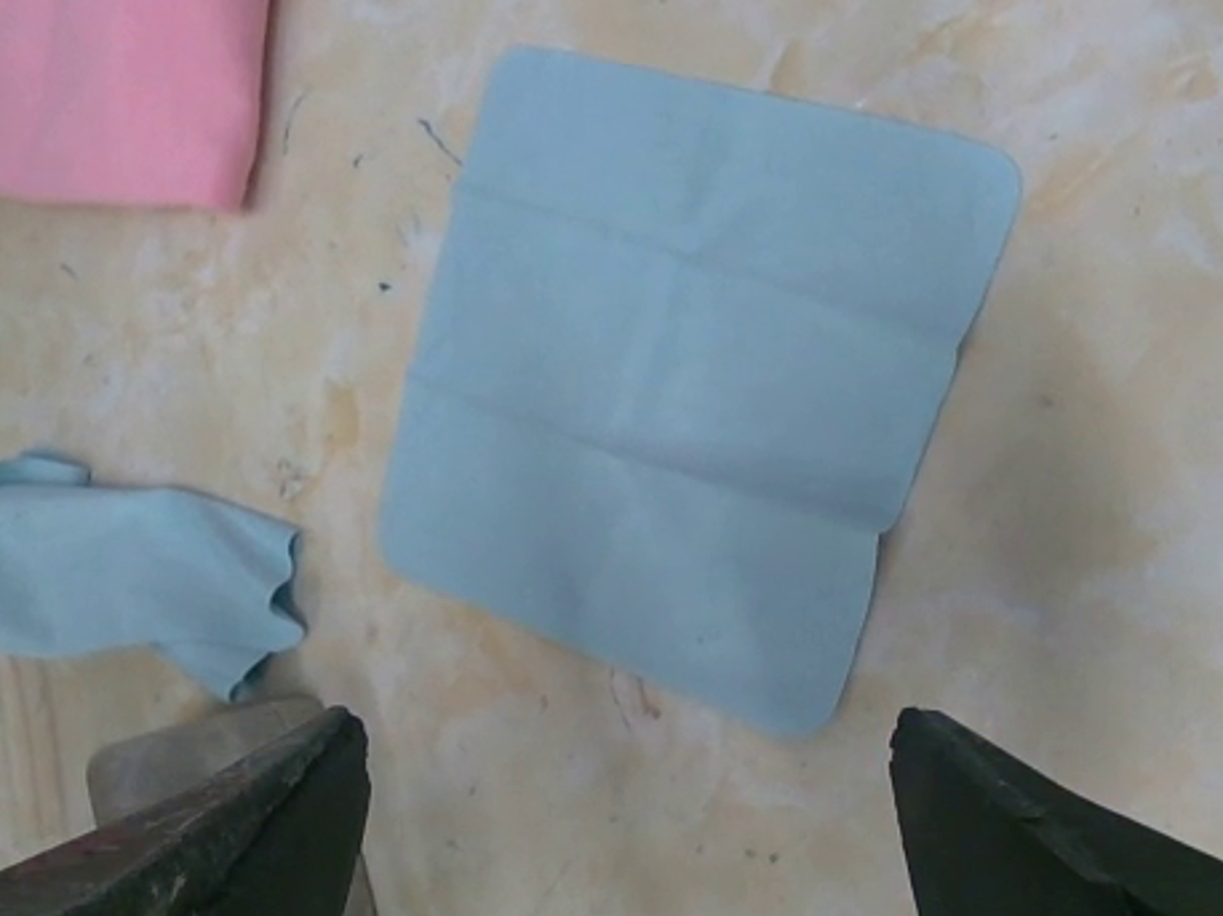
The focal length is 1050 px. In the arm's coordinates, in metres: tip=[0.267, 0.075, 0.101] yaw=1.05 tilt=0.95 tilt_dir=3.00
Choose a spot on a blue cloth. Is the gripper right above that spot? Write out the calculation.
Blue cloth: at (54, 564)
Spot straight below the gripper: (830, 673)
Gap right in the image ≈ -0.246 m
Gap up in the image ≈ 0.023 m
Image right, in the arm's axes = (cos(yaw), sin(yaw)) = (cos(1.05), sin(1.05)) = (0.498, 0.867)
Image up, in the arm's axes = (-sin(yaw), cos(yaw)) = (-0.867, 0.498)
Move = gap right × image right + gap up × image up = -0.246 × (0.498, 0.867) + 0.023 × (-0.867, 0.498) = (-0.142, -0.202) m
New position = tip + move = (0.267, 0.075) + (-0.142, -0.202) = (0.125, -0.127) m
Length of the move = √((-0.142)² + (-0.202)²) = 0.247 m
Lined up (within 0.02 m)? 0.247 ≥ 0.02, so no
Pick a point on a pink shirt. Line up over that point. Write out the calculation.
Pink shirt: at (25, 68)
Spot straight below the gripper: (830, 673)
Gap right in the image ≈ -0.241 m
Gap up in the image ≈ 0.171 m
Image right, in the arm's axes = (cos(yaw), sin(yaw)) = (cos(1.05), sin(1.05)) = (0.498, 0.867)
Image up, in the arm's axes = (-sin(yaw), cos(yaw)) = (-0.867, 0.498)
Move = gap right × image right + gap up × image up = -0.241 × (0.498, 0.867) + 0.171 × (-0.867, 0.498) = (-0.268, -0.124) m
New position = tip + move = (0.267, 0.075) + (-0.268, -0.124) = (-0.001, -0.049) m
Length of the move = √((-0.268)² + (-0.124)²) = 0.295 m
Lined up already (within 0.02 m)? 0.295 ≥ 0.02, so no
